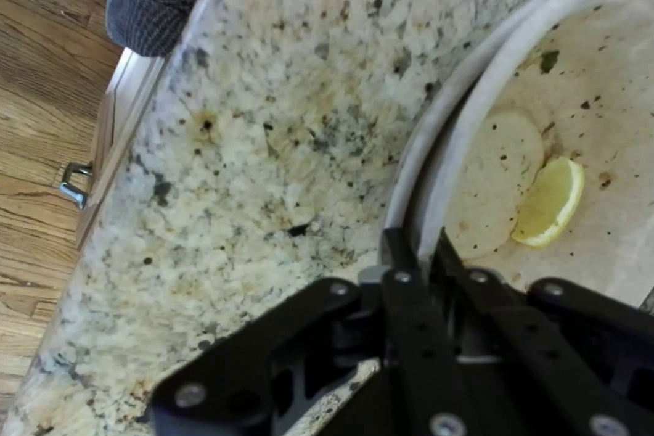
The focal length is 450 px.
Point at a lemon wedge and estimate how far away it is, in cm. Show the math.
Location: (549, 202)
Endpoints: (527, 245), (573, 161)
Size in pixels = √((573 - 527)² + (245 - 161)²) = 96 px
Physical size ≈ 5.4 cm
Depth = focal length × physical size / size in pixels = 450 × 5.4 / 96 = 25.3 cm
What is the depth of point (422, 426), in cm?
6.9
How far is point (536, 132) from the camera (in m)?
0.251
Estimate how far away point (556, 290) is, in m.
0.120
